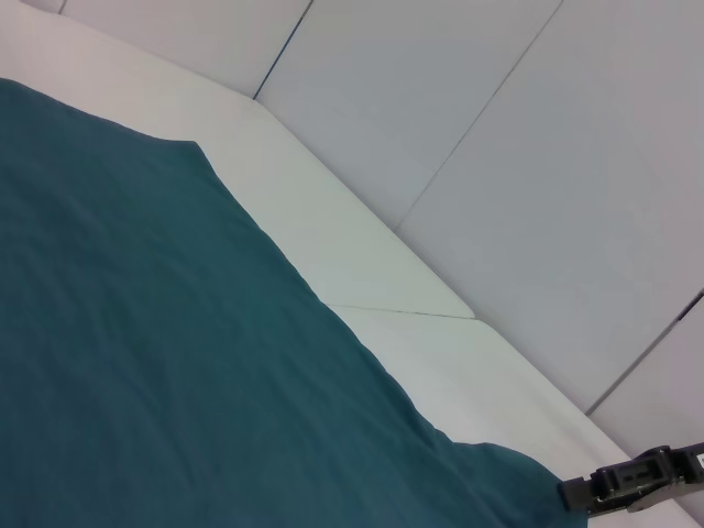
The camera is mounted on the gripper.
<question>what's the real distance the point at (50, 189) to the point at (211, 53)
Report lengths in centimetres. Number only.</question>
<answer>63.7</answer>
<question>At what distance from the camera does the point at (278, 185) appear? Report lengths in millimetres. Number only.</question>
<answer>847</answer>
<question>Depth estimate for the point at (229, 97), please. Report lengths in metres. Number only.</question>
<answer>1.064</answer>
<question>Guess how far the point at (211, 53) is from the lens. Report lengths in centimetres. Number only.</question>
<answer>105.6</answer>
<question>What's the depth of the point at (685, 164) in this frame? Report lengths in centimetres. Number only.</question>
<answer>80.0</answer>
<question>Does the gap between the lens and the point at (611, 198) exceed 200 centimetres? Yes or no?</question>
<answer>no</answer>
